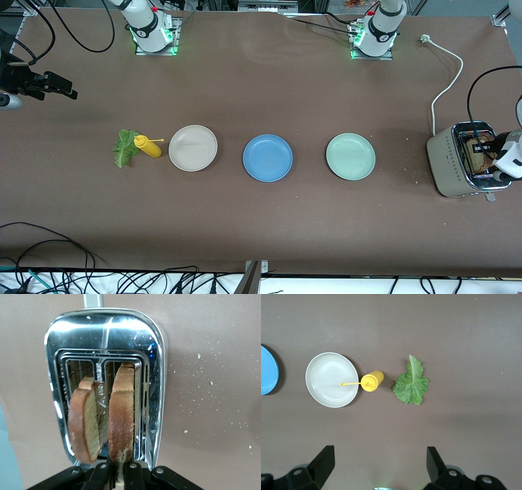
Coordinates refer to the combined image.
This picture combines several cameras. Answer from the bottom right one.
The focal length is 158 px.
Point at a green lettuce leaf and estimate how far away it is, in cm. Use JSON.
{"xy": [412, 384], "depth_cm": 53.7}
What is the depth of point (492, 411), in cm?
54.9
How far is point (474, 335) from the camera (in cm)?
50.1
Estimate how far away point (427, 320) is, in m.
0.505
